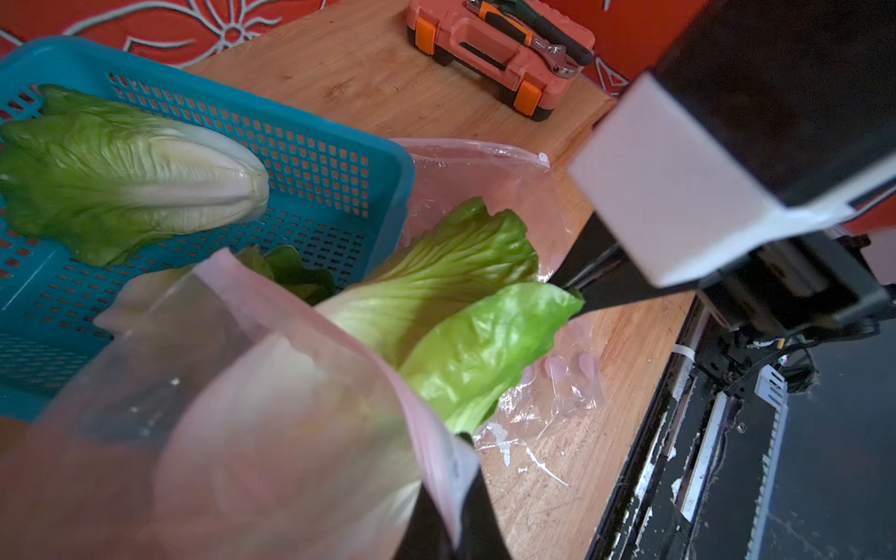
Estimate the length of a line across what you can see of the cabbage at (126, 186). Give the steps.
Real span ≈ 13.5 cm
Opposite edges: (103, 265), (148, 114)
Span in pixels = √((148 − 103)² + (265 − 114)²) = 158 px
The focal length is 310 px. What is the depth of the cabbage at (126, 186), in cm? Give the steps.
Distance = focal length × real span ÷ span in pixels = 310 × 13.5 ÷ 158 = 26.5 cm
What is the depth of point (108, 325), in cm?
25.2
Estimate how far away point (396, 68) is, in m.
0.49
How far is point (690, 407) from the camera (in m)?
0.37
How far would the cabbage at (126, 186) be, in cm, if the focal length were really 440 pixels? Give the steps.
Distance = focal length × real span ÷ span in pixels = 440 × 13.5 ÷ 158 = 37.6 cm
